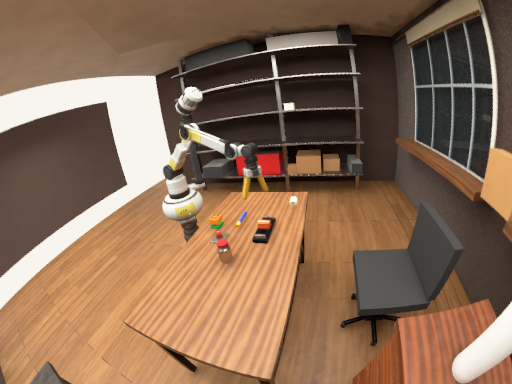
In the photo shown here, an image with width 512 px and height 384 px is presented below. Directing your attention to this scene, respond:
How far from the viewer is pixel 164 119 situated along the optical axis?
4.039m

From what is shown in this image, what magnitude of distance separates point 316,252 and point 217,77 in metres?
3.383

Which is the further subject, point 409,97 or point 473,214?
point 409,97

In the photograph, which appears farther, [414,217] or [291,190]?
[291,190]

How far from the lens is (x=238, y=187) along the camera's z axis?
3.964 meters

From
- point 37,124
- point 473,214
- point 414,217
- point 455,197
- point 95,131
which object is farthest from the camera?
point 95,131

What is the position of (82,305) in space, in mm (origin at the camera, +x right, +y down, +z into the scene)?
(-1964, 1285, 1434)

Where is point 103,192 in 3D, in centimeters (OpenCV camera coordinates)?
(-434.7, 1.4, 464.8)

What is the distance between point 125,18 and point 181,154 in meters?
1.563

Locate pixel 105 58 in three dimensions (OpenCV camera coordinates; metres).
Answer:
(-2.025, -1.796, 1.769)

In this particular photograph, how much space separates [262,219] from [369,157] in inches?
113.23

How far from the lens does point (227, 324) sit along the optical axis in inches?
26.42

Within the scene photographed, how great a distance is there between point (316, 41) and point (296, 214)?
254.0 centimetres

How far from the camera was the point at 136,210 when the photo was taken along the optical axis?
3.626m

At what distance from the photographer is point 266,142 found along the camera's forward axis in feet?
10.633

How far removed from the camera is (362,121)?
3002mm

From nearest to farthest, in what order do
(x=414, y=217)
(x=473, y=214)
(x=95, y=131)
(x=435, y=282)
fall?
(x=435, y=282)
(x=473, y=214)
(x=414, y=217)
(x=95, y=131)

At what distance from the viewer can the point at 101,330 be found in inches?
47.28

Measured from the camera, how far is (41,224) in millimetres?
2747

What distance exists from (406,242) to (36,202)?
675.3 centimetres

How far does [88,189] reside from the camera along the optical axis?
4.156 m

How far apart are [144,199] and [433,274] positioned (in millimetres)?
4862

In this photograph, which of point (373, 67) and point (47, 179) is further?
point (47, 179)
